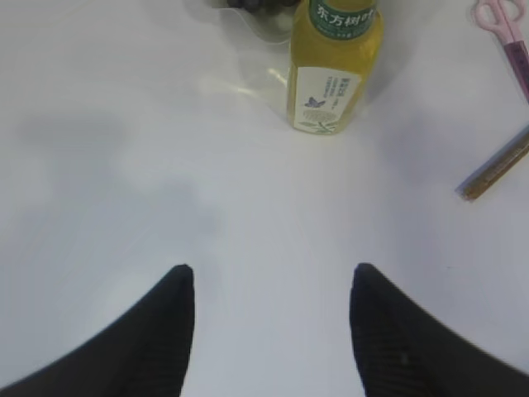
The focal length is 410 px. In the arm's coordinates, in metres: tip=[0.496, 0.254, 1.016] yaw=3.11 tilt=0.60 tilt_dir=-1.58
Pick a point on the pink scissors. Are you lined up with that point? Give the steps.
Pink scissors: at (506, 28)
Going straight down, the gripper lands at: (271, 284)
Error right in the image ≈ 0.230 m
Error up in the image ≈ 0.246 m
Image right, in the arm's axes = (cos(yaw), sin(yaw)) = (cos(3.11), sin(3.11)) = (-1.000, 0.032)
Image up, in the arm's axes = (-sin(yaw), cos(yaw)) = (-0.032, -1.000)
Move = error right × image right + error up × image up = 0.230 × (-1.000, 0.032) + 0.246 × (-0.032, -1.000) = (-0.238, -0.239) m
Target = tip + move = (0.496, 0.254) + (-0.238, -0.239) = (0.258, 0.015) m
Distance to move = √((-0.238)² + (-0.239)²) = 0.337 m
Lined up (within 0.02 m)? 0.337 ≥ 0.02, so no
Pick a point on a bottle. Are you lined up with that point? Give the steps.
Bottle: at (336, 33)
Going straight down, the gripper lands at: (271, 284)
Error right in the image ≈ 0.038 m
Error up in the image ≈ 0.145 m
Image right, in the arm's axes = (cos(yaw), sin(yaw)) = (cos(3.11), sin(3.11)) = (-1.000, 0.032)
Image up, in the arm's axes = (-sin(yaw), cos(yaw)) = (-0.032, -1.000)
Move = error right × image right + error up × image up = 0.038 × (-1.000, 0.032) + 0.145 × (-0.032, -1.000) = (-0.043, -0.144) m
Target = tip + move = (0.496, 0.254) + (-0.043, -0.144) = (0.453, 0.110) m
Distance to move = √((-0.043)² + (-0.144)²) = 0.150 m
Lined up (within 0.02 m)? 0.150 ≥ 0.02, so no
